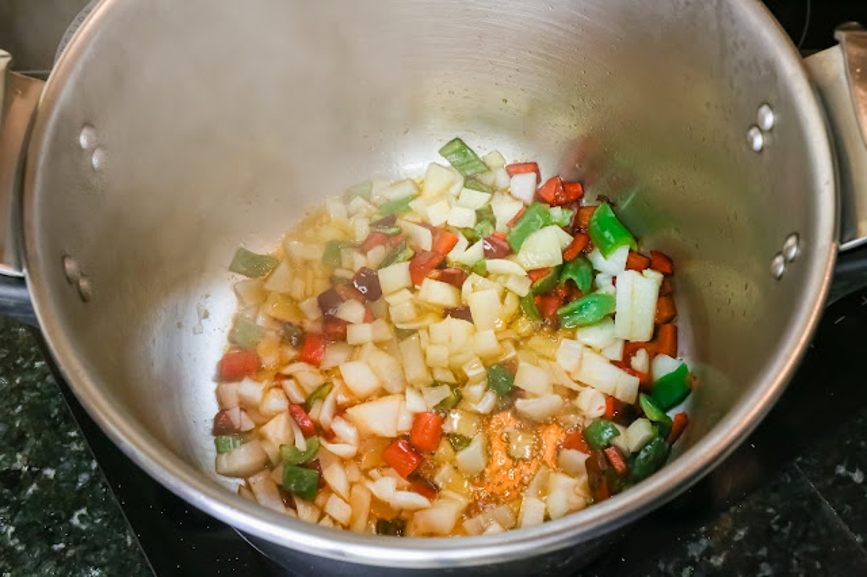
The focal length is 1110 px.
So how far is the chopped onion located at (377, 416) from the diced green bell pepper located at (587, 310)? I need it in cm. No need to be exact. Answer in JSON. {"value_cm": 11}
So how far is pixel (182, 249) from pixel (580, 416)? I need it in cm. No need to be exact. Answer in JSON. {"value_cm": 20}
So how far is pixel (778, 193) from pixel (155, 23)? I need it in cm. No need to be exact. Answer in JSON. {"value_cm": 25}
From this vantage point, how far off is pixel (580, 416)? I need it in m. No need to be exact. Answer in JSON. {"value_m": 0.49}
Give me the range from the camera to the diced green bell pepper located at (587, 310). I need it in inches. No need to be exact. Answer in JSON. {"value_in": 20}
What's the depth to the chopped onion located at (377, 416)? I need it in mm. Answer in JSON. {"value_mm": 480}
